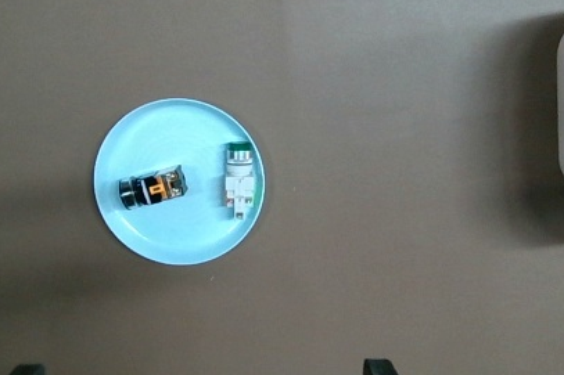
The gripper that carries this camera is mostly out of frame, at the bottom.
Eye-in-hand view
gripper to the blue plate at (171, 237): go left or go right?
Easy: left.
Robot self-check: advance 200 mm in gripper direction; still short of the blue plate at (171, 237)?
yep
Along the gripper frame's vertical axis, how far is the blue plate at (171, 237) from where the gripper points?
You'd move 52 mm down.
